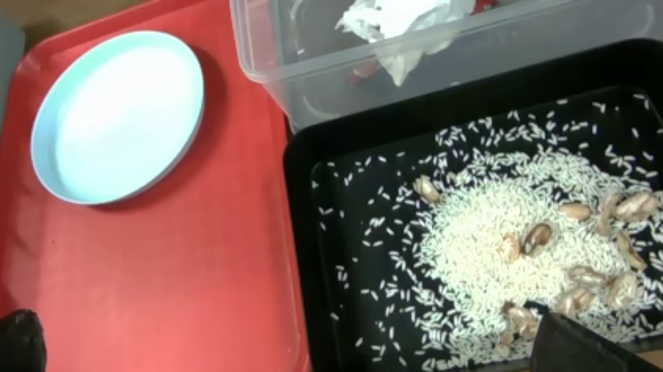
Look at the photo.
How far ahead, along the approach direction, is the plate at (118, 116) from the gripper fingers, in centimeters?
39.2 centimeters
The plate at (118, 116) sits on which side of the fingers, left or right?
Left
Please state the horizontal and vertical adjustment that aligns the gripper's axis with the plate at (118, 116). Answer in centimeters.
Left 16.7 centimeters and down 10.6 centimeters
